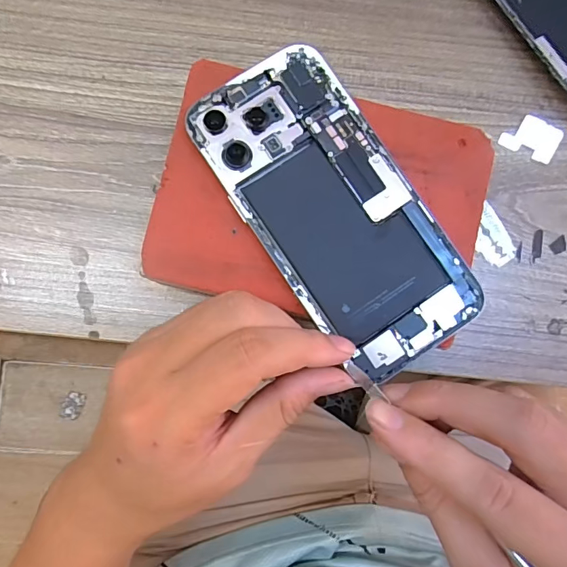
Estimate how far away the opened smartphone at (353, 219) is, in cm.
21.3
